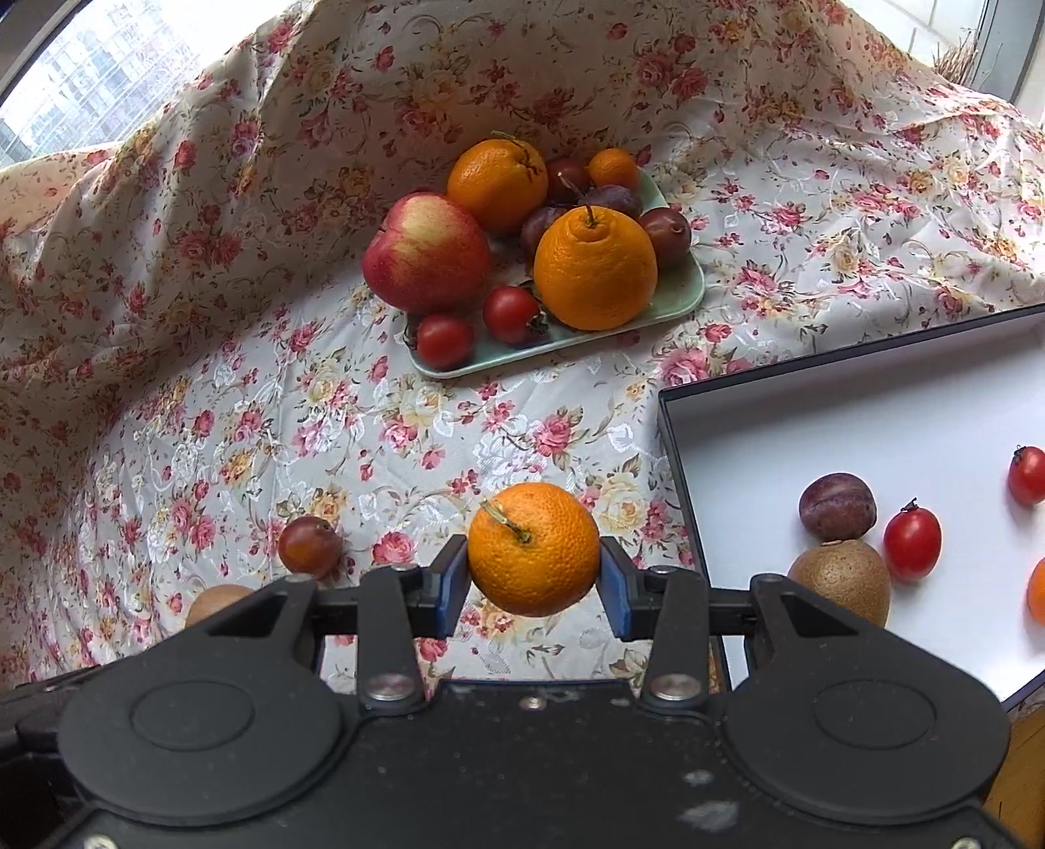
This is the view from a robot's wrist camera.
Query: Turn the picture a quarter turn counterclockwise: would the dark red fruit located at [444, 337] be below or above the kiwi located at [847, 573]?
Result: below
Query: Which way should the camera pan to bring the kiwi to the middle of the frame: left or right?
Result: right
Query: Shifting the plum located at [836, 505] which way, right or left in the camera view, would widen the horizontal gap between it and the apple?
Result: right
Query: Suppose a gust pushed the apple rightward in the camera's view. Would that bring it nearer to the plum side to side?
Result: yes
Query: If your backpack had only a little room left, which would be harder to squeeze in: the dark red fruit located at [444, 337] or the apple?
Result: the apple
